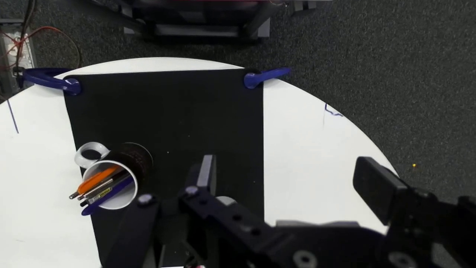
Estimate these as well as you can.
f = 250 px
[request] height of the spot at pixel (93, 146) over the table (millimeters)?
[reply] 24
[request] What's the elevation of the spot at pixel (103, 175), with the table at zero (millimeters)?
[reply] 82
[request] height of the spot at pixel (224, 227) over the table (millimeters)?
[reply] 410
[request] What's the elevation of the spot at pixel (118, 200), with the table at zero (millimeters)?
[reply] 82
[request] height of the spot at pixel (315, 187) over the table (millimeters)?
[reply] 0
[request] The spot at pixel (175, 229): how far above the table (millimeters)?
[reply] 391
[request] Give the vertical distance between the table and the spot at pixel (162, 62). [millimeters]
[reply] 0
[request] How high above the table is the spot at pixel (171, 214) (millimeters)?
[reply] 392
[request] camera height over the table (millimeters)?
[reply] 487
